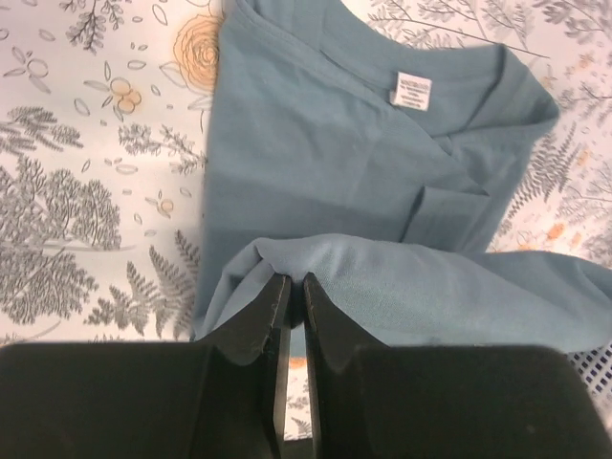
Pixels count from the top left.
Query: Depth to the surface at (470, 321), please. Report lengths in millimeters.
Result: 217
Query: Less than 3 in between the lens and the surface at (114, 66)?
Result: Nope.
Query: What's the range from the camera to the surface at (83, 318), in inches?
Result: 9.8
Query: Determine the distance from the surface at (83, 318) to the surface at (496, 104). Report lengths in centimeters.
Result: 34.0
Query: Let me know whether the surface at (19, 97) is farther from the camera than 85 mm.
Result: Yep.
